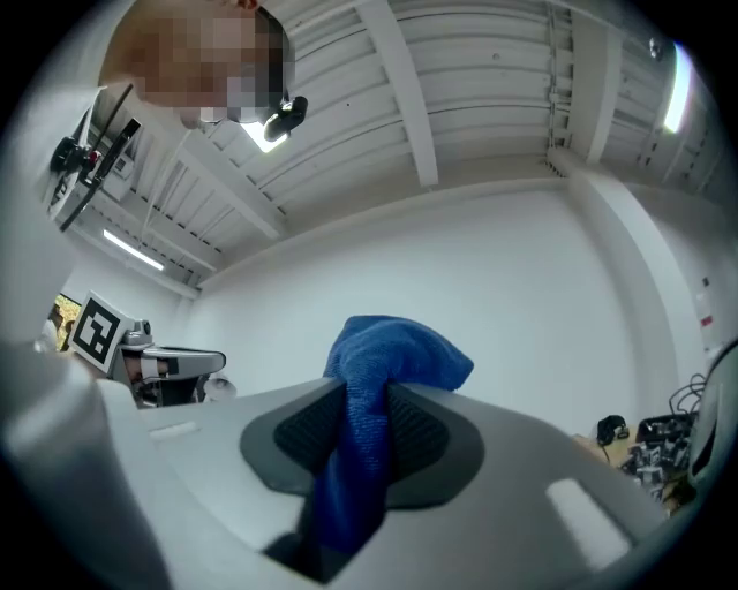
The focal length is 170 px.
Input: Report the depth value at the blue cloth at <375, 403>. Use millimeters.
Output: Approximately 93 mm.
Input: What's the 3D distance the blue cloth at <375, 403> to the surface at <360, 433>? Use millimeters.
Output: Approximately 20 mm.
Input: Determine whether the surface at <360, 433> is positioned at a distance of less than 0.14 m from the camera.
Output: Yes.
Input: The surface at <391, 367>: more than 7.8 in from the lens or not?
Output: No.
